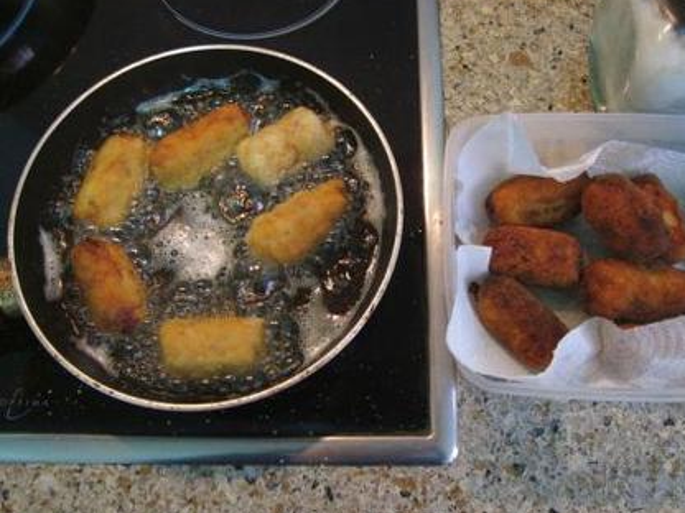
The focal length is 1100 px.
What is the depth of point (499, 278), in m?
0.74
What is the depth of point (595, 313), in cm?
73.7
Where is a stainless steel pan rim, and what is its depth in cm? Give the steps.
Position in the image: (285, 380)
Edge pixels: (41, 341), (387, 143)
Size in pixels = sqrt((387 - 41)^2 + (341 - 143)^2) = 399 px
Real size: about 25.0 cm
Distance from the camera = focal length * real size / size in pixels = 1100 * 25.0 / 399 = 68.9 cm
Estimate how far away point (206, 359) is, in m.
0.71
